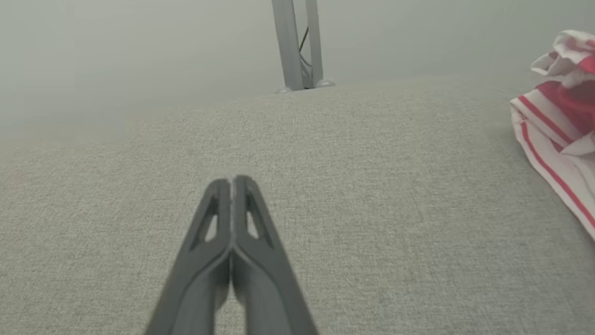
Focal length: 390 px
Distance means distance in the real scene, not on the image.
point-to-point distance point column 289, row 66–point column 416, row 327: 57 centimetres
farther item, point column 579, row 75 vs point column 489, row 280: Point column 579, row 75
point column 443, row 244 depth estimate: 22 centimetres
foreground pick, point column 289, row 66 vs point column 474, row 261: Point column 474, row 261
